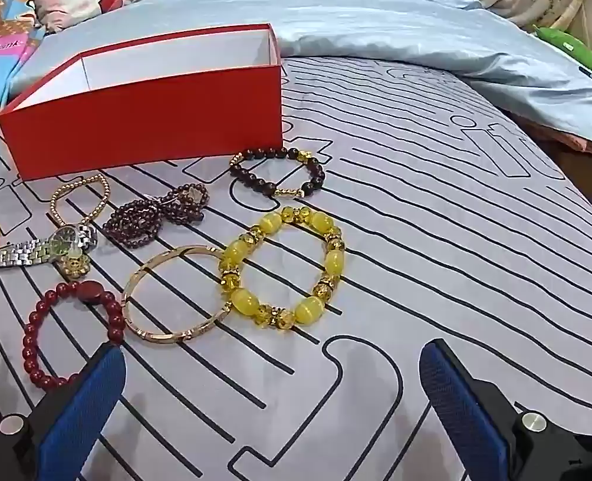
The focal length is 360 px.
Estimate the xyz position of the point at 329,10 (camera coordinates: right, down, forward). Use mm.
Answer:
(71, -449, 611)

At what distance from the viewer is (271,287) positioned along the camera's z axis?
0.17 meters

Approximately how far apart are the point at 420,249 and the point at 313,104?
196 millimetres

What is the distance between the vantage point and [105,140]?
0.24 m

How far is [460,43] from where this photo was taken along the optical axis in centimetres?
47.1

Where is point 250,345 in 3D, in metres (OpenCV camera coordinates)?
(-0.019, 0.045, 0.152)

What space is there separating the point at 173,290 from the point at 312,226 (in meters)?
0.08

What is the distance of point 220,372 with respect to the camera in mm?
141

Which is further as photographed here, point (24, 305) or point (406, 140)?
point (406, 140)

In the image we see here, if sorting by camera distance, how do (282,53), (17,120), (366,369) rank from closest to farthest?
(366,369), (17,120), (282,53)

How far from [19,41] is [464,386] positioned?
0.83 m

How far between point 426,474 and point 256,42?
406 mm

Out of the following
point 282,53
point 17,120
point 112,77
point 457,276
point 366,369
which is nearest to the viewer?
point 366,369

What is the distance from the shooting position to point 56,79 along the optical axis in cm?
29.2

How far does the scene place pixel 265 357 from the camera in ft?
0.48

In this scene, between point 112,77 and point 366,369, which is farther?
point 112,77

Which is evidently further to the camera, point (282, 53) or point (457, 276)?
point (282, 53)

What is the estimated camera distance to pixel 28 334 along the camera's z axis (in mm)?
141

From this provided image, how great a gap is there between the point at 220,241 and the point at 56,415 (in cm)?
14.0

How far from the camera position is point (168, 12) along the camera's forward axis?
26.19 inches

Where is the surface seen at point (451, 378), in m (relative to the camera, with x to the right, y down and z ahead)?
(0.045, 0.039, 0.092)

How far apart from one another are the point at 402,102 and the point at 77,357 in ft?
1.13

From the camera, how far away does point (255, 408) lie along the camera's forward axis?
0.428 feet
